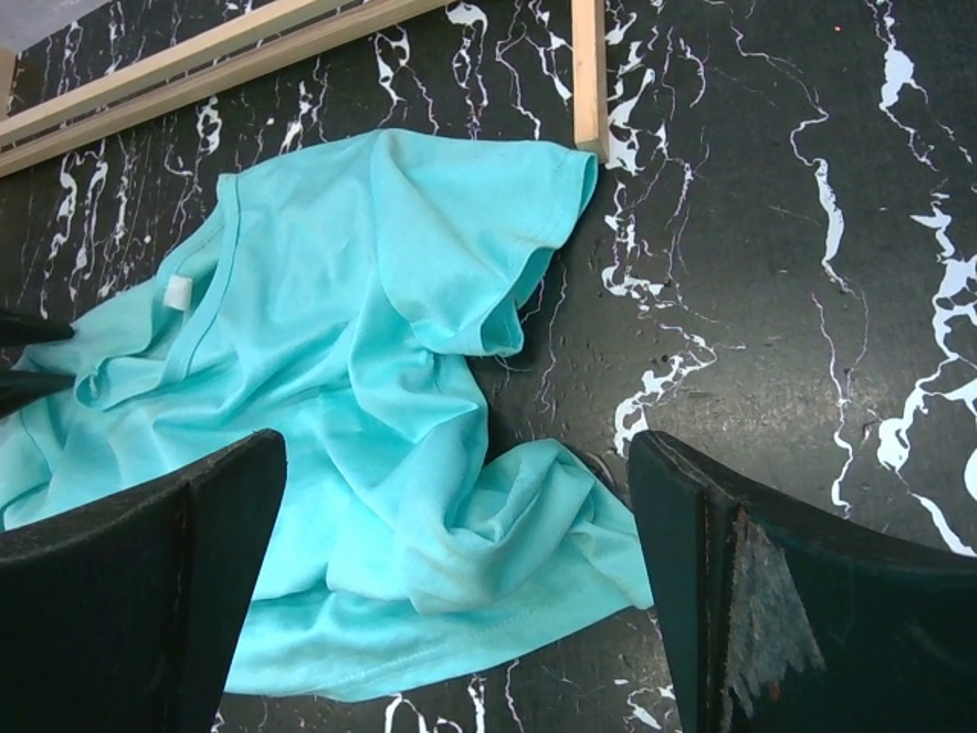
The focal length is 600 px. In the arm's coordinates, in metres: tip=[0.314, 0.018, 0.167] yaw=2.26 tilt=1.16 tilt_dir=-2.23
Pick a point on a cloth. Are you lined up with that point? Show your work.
Cloth: at (368, 576)
Spot straight below the gripper: (596, 471)
Offset right in the picture ≈ -0.099 m
Offset up in the picture ≈ -0.045 m
Picture right, in the arm's axes = (cos(yaw), sin(yaw)) = (cos(2.26), sin(2.26)) = (-0.636, 0.772)
Picture up, in the arm's axes = (-sin(yaw), cos(yaw)) = (-0.772, -0.636)
Move = offset right * picture right + offset up * picture up = -0.099 * (-0.636, 0.772) + (-0.045) * (-0.772, -0.636) = (0.098, -0.048) m
Goal = tip + move = (0.314, 0.018) + (0.098, -0.048) = (0.412, -0.030) m
Distance to move = sqrt(0.098^2 + (-0.048)^2) = 0.109 m
Lined up (within 0.02 m)? 0.109 >= 0.02, so no
